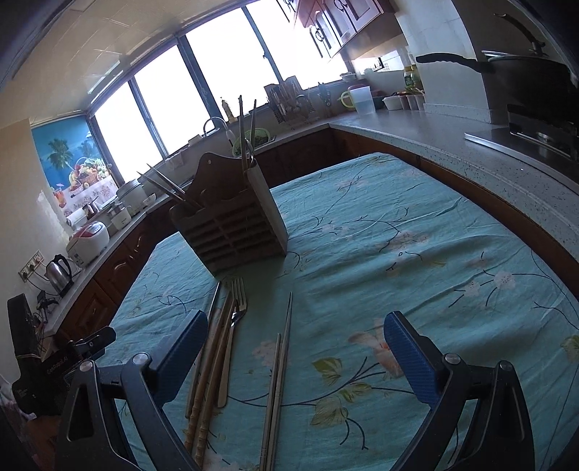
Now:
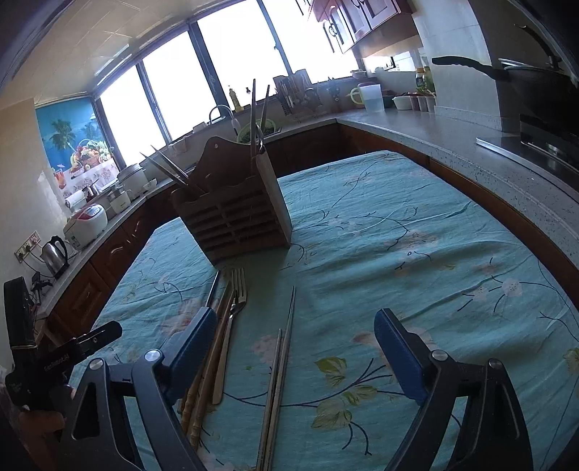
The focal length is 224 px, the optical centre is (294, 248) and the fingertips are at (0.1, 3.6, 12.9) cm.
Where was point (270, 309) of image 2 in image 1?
[269, 316]
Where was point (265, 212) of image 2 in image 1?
[260, 223]
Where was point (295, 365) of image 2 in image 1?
[294, 366]
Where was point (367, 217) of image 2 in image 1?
[359, 221]
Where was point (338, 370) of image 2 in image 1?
[334, 369]
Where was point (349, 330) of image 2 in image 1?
[343, 331]
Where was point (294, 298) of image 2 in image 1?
[291, 303]
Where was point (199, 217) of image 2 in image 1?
[197, 231]
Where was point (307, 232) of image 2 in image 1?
[302, 239]
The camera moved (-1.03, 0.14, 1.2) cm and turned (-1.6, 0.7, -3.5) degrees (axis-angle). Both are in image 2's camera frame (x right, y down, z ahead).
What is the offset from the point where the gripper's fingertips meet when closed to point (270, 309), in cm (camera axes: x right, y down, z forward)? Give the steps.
Match in image 1: (269, 316)
Lens distortion: small
Corrected for the turn = (269, 316) rotated by (1.6, -0.7, 3.5) degrees = (263, 308)
Disparity in x = 263 − 270 = -7 px, too small to triangulate
Depth by eye ≈ 24.2 cm
Right of the camera ≈ -2.6 cm
Down from the camera ≈ 6.9 cm
From the fingertips = (right, down, depth) − fingertips = (-2.6, 6.9, 24.2) − (0.1, 3.6, 12.9) = (-2.7, 3.3, 11.3) cm
Would closing now pinch that exact spot? no
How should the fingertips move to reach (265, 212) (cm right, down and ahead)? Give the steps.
Match in image 1: (260, 223)
Lens distortion: small
Corrected for the turn = (260, 223) rotated by (1.6, -0.7, 3.5) degrees = (259, 214)
Disparity in x = 259 − 265 = -6 px, too small to triangulate
Depth by eye ≈ 29.6 cm
Right of the camera = (x − centre x) × depth / focal length = (265 − 294) × 29.6 / 224 = -3.8 cm
Down from the camera = (y − centre y) × depth / focal length = (212 − 248) × 29.6 / 224 = -4.8 cm
From the fingertips = (right, down, depth) − fingertips = (-3.8, -4.8, 29.6) − (0.1, 3.6, 12.9) = (-3.9, -8.4, 16.7) cm
Would closing now pinch that exact spot? no
